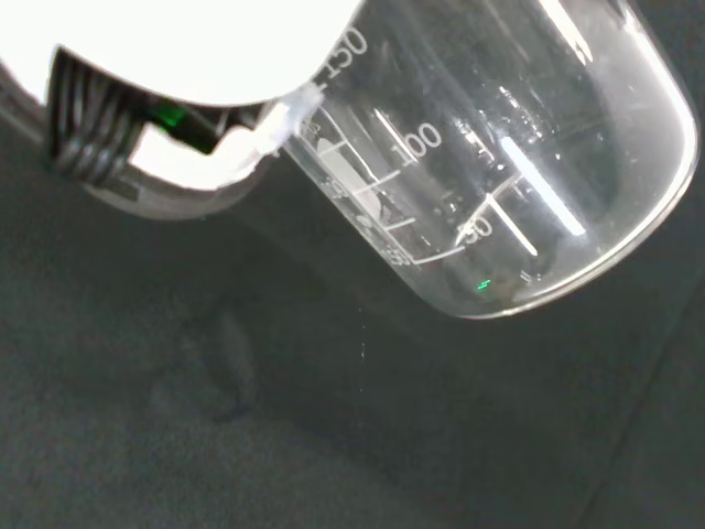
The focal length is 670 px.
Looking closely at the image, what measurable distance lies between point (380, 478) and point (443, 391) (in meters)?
0.049

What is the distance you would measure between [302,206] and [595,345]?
6.86 inches

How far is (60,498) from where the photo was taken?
0.828 ft

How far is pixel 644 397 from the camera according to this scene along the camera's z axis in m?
0.366

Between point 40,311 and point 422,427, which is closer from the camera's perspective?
point 40,311

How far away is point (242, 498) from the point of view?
0.280 metres

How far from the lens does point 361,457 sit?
0.301 meters

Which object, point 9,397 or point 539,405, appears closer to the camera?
point 9,397

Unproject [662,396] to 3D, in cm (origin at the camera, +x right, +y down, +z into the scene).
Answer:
(16.8, 7.2, 37.1)

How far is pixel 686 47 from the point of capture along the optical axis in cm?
36.0

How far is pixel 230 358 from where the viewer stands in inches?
10.84

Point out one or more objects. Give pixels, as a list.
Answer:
- held beaker (485, 166)

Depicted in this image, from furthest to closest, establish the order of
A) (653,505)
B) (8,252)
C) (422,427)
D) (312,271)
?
(653,505)
(422,427)
(312,271)
(8,252)

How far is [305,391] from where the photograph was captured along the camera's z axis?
0.289 meters

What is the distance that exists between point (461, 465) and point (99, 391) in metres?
0.168

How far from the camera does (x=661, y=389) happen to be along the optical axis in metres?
0.371

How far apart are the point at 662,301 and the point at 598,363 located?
0.173ft

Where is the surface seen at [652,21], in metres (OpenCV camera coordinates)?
(0.153, -0.126, 0.349)
